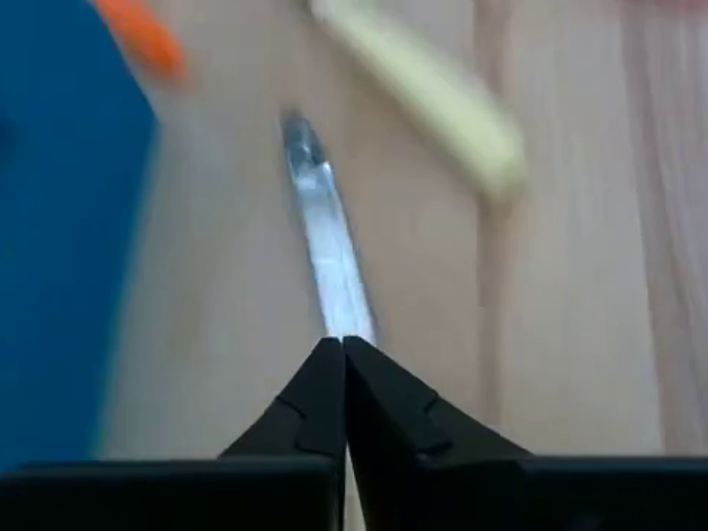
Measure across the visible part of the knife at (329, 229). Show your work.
Actual size ≈ 1.6 cm
Opposite edges: (306, 236), (349, 225)
Size in the image = √((349 - 306)² + (236 - 225)²) = 44 px
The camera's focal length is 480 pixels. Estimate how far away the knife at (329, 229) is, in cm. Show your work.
Distance = focal length × actual size / size in the image = 480 × 1.6 / 44 = 17.5 cm
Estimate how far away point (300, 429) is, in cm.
6.4
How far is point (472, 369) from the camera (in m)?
0.15
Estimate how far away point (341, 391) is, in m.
0.08
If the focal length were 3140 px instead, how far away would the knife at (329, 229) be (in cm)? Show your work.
Distance = focal length × actual size / size in the image = 3140 × 1.6 / 44 = 114.2 cm
